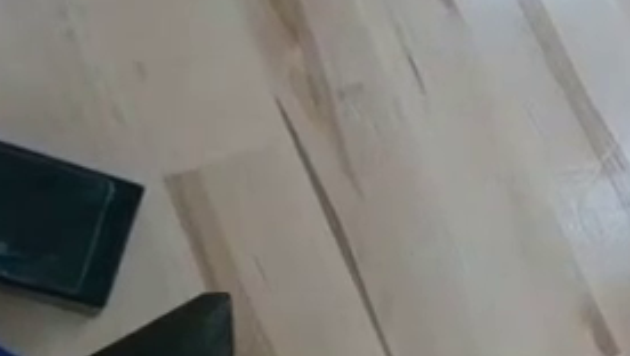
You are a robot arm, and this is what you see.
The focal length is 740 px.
Which is nearer to us in this shot, pixel [19, 142] or pixel [596, 46]?
Answer:
pixel [19, 142]
Please report the distance between the lens and pixel [542, 195]. Use metres.
Answer:
0.272 m
For this photo, is pixel [97, 322] or pixel [434, 261] closer to the camera?
Answer:
pixel [97, 322]
What's the depth to pixel [350, 69] in metres?
Answer:
0.260 m
From this vantage point, how far off is pixel [357, 281] in metres?
Answer:
0.233 m
